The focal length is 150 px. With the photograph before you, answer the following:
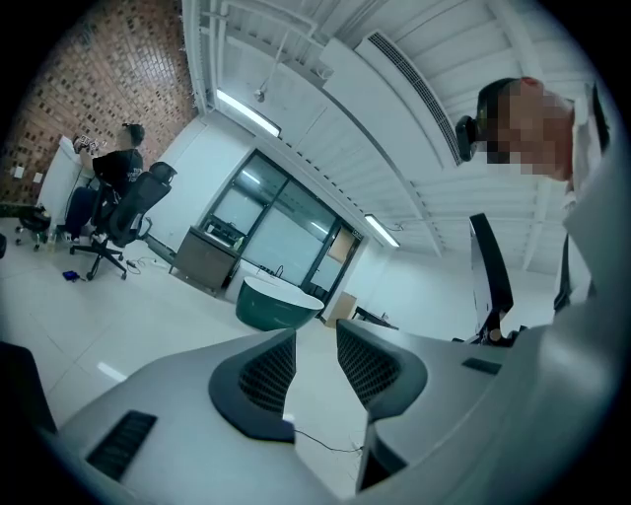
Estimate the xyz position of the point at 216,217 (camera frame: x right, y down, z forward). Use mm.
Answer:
(-1948, -631, 2520)

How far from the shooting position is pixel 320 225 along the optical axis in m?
3.642

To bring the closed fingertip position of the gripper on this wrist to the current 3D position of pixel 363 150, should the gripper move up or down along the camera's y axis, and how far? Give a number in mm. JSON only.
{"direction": "up", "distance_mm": 1502}

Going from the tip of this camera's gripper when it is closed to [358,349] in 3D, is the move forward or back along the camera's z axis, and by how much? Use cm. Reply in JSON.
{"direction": "back", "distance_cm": 2.2}

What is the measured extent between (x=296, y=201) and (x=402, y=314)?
352.8 centimetres

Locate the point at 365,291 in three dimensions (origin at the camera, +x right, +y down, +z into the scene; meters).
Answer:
(1.327, 1.151, 3.959)

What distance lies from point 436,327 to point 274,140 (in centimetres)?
481.3

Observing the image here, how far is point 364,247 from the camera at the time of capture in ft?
13.041

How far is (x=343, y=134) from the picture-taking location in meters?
1.782

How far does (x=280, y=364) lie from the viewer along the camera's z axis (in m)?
0.084

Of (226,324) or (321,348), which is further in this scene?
(321,348)

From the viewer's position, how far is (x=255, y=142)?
2.397 meters

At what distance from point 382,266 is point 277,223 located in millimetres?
3000

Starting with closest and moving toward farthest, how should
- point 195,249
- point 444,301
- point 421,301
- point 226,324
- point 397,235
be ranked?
1. point 226,324
2. point 195,249
3. point 444,301
4. point 421,301
5. point 397,235

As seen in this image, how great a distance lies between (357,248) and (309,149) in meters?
2.792

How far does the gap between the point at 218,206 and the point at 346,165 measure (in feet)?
8.247

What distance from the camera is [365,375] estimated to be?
7.8 cm

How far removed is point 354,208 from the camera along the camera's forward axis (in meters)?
3.463

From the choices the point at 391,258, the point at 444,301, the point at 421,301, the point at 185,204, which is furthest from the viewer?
the point at 391,258

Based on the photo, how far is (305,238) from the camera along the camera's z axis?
11.375ft

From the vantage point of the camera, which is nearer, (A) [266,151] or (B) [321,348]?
(B) [321,348]

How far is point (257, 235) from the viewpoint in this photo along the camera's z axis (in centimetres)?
297.2

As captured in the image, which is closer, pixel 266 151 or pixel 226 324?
pixel 226 324

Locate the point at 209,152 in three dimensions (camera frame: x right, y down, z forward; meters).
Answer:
(-1.925, -1.747, 2.028)

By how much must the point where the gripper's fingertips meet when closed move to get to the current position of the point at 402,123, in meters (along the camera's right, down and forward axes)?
(0.764, -1.201, 0.888)

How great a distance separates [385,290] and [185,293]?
406.7cm

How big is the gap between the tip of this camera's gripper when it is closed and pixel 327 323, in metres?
3.935
